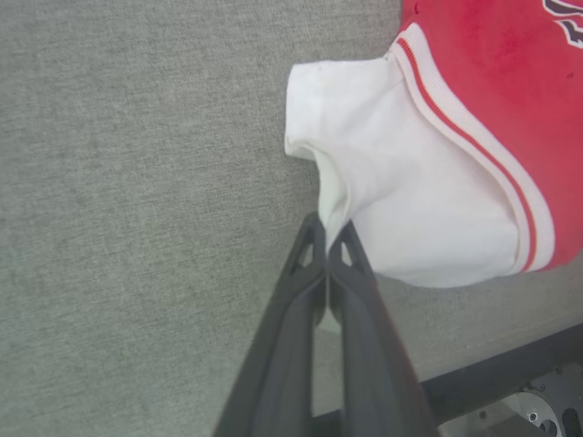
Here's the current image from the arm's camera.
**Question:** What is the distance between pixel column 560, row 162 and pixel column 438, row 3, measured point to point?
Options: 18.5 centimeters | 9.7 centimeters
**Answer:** 9.7 centimeters

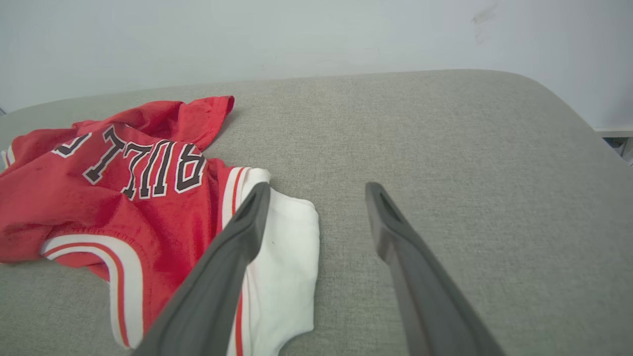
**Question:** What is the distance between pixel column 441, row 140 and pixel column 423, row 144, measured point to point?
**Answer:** 2.1 centimeters

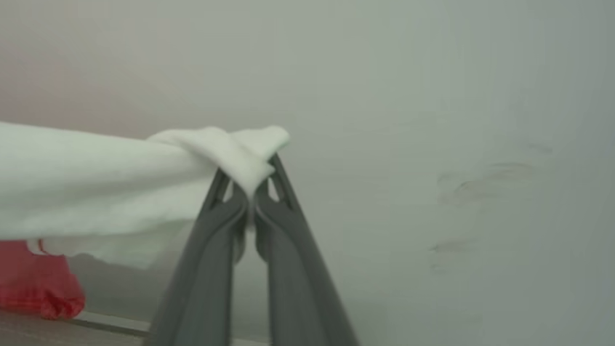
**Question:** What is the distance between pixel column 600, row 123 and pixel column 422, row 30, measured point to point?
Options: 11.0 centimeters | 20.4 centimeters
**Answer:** 20.4 centimeters

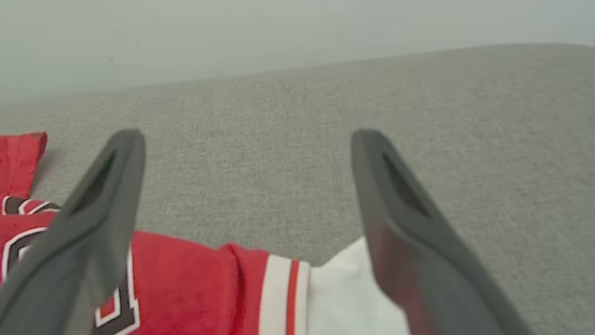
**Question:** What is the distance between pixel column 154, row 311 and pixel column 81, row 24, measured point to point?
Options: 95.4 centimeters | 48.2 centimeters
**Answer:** 48.2 centimeters

